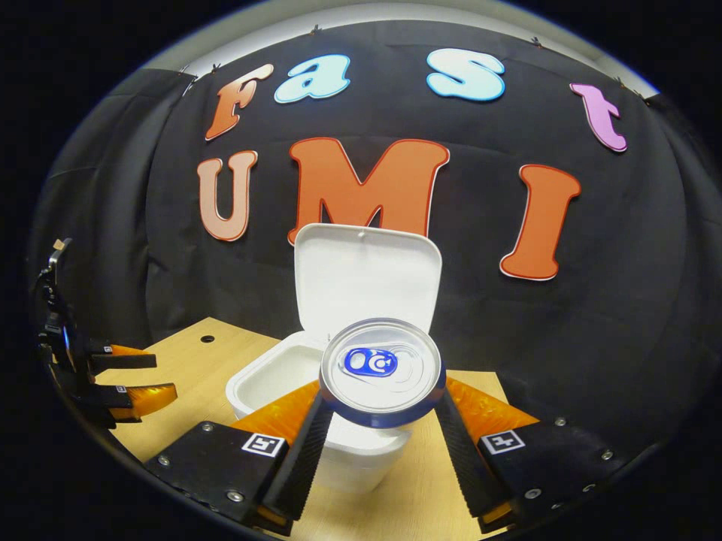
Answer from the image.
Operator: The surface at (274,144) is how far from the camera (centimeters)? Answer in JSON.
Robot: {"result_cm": 46.6}
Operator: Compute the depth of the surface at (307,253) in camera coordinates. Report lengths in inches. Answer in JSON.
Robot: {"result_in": 11.4}
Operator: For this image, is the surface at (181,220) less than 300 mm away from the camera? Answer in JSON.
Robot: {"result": false}
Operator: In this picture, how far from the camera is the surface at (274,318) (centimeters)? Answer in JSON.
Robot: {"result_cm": 66.5}
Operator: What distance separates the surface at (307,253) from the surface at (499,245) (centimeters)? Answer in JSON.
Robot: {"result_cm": 37.5}
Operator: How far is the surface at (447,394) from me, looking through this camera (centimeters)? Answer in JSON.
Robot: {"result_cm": 11.1}
